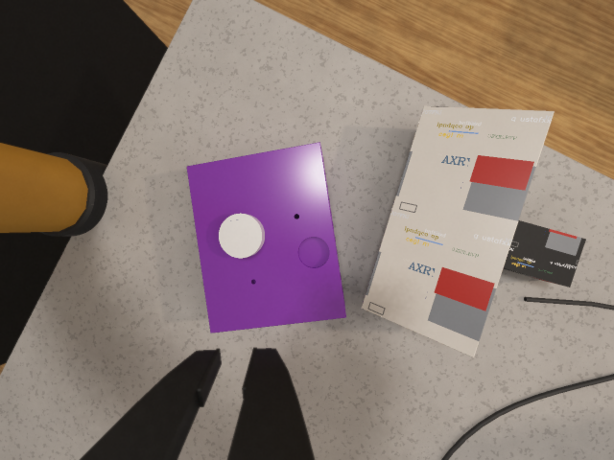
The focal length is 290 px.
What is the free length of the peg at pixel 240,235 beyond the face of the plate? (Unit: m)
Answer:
about 0.01 metres
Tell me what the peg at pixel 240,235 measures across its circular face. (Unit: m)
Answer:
about 0.04 metres
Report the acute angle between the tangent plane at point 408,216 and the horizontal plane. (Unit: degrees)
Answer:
about 25°
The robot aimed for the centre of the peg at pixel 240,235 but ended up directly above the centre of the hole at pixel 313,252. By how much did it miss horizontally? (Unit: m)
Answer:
about 0.06 metres
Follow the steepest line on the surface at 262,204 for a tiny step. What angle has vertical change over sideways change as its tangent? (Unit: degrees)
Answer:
about 0°
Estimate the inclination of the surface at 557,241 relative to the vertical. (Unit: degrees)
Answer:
about 90°
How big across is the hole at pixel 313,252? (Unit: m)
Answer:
about 0.03 metres
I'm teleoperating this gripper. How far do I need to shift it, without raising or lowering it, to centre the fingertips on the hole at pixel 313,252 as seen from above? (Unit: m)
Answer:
about 0.02 metres
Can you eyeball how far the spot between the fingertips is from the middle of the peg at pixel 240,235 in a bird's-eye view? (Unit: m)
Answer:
about 0.06 metres
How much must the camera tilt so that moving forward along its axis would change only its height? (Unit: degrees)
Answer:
about 6°
